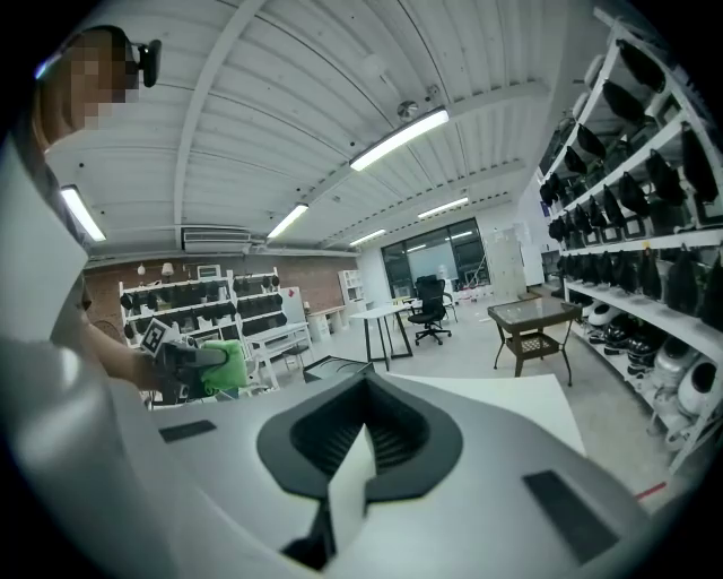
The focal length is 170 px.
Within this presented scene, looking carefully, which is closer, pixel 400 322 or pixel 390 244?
pixel 400 322

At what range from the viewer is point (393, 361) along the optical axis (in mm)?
2260

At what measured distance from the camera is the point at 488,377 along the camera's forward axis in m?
1.325

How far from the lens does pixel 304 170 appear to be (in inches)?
79.98

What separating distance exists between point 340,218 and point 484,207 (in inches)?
153.83

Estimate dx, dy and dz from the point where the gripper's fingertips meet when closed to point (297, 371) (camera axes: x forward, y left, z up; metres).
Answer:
(2.368, 1.089, -1.247)

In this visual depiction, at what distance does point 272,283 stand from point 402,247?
11.872ft

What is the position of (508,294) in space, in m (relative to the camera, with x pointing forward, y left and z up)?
(3.711, -3.735, -0.115)

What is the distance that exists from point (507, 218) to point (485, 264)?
1.397m

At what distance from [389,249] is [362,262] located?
91.5cm

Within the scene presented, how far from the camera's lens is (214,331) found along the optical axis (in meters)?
2.371

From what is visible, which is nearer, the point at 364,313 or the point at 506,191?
the point at 364,313

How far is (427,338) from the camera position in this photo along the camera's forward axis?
9.104 feet

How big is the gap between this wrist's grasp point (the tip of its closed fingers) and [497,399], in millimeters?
430

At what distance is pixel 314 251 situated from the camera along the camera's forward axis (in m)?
4.720

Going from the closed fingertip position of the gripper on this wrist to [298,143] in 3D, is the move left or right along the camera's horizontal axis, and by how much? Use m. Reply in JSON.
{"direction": "left", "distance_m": 0.773}

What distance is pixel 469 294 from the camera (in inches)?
175.11

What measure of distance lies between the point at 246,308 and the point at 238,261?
3.931ft

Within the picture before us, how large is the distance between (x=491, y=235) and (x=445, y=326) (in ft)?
9.633

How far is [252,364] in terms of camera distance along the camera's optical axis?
1890 millimetres

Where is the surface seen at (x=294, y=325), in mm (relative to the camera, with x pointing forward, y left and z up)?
(2576, 1148, -558)

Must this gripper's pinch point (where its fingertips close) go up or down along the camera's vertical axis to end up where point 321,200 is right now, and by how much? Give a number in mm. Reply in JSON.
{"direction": "up", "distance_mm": 1730}

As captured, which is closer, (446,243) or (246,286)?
(246,286)

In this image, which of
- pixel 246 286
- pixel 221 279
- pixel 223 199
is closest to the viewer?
pixel 223 199

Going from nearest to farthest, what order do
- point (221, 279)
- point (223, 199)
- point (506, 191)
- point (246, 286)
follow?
1. point (223, 199)
2. point (221, 279)
3. point (246, 286)
4. point (506, 191)

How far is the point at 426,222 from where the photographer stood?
4672 mm

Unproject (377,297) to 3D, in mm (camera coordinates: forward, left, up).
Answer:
(5045, -346, -232)
